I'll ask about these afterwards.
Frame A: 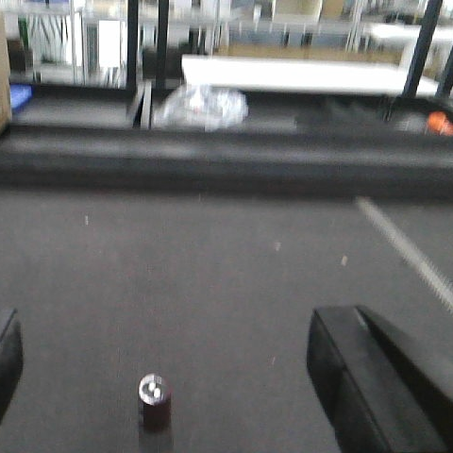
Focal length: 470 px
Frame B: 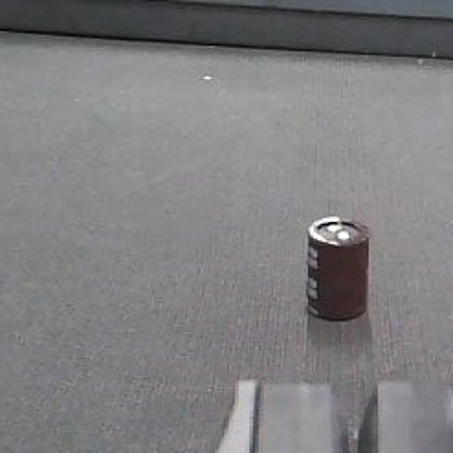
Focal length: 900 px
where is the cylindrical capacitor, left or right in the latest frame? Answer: right
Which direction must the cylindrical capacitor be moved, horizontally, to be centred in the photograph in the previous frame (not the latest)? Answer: right
